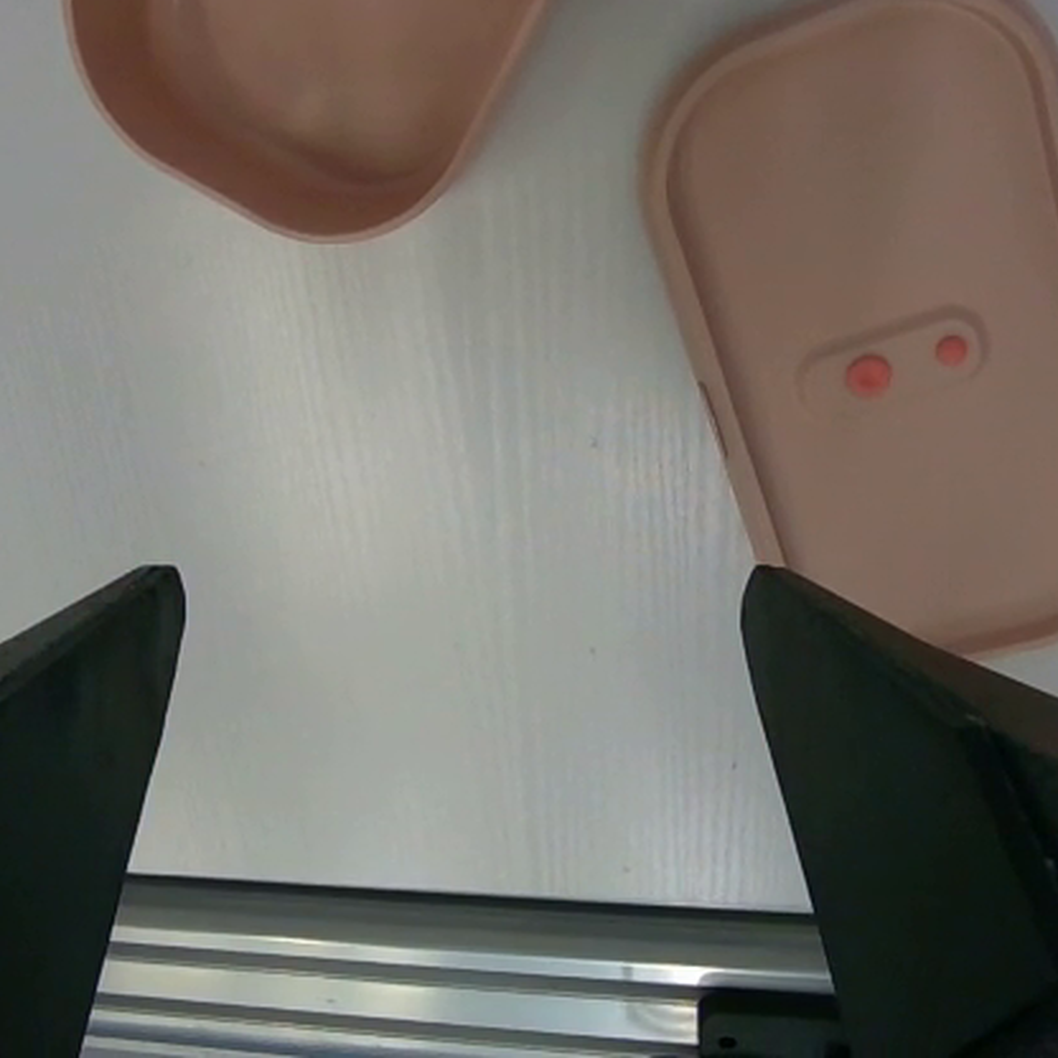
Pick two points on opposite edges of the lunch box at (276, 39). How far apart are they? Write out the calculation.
Physical size ≈ 10.9 cm
Edges: (72, 39), (525, 39)
Size in pixels = 525 - 72 = 453 px
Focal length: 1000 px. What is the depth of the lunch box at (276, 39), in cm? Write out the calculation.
Depth = focal length × physical size / size in pixels = 1000 × 10.9 / 453 = 24.1 cm
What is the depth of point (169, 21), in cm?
26.1
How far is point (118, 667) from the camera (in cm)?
12.4
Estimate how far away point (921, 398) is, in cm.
26.3
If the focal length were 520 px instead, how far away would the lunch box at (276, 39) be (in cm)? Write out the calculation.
Depth = focal length × physical size / size in pixels = 520 × 10.9 / 453 = 12.5 cm
